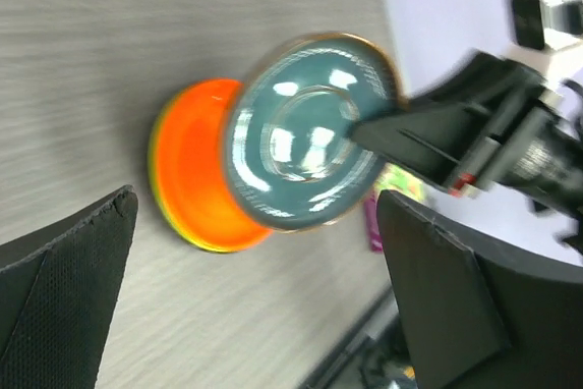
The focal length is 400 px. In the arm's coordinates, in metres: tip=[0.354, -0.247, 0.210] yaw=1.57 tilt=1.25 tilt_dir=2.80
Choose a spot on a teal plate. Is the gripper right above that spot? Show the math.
Teal plate: at (309, 145)
Spot straight below the gripper: (67, 215)
Offset right in the image ≈ 0.102 m
Offset up in the image ≈ 0.046 m
Image right, in the arm's axes = (cos(yaw), sin(yaw)) = (cos(1.57), sin(1.57)) = (0.001, 1.000)
Image up, in the arm's axes = (-sin(yaw), cos(yaw)) = (-1.000, 0.001)
Move = offset right * image right + offset up * image up = 0.102 * (0.001, 1.000) + 0.046 * (-1.000, 0.001) = (-0.046, 0.102) m
Goal = tip + move = (0.354, -0.247) + (-0.046, 0.102) = (0.308, -0.145) m
Length of the move = sqrt((-0.046)^2 + 0.102^2) = 0.112 m
Lined up (within 0.02 m)? 0.112 >= 0.02, so no
